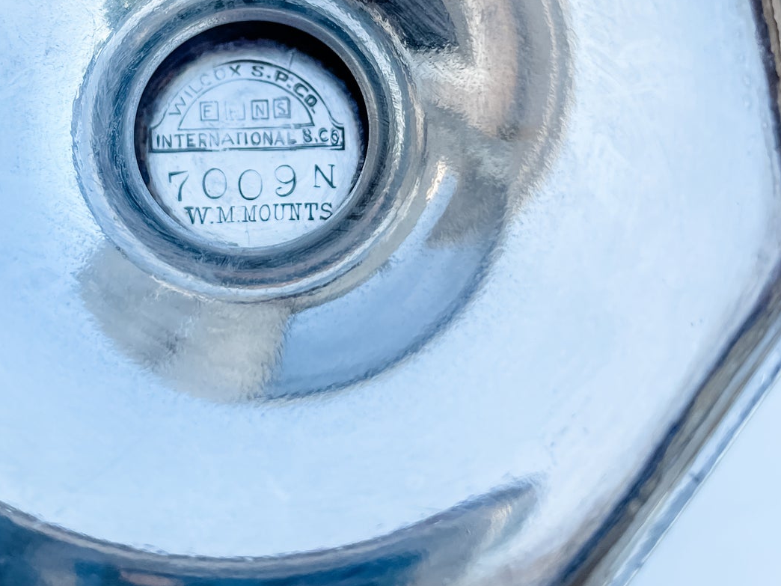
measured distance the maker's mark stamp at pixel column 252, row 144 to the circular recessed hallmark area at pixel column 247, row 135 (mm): 1
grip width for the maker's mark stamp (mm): 20
